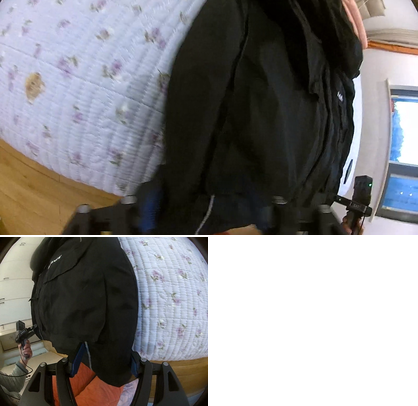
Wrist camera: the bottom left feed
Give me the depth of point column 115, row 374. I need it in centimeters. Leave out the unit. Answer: 10.8
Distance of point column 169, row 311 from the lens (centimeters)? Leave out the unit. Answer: 7.4
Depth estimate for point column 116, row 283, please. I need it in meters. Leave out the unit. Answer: 0.083
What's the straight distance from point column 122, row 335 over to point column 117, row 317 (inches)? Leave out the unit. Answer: 0.8
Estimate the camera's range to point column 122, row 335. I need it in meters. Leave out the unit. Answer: 0.093
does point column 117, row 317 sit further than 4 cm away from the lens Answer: yes
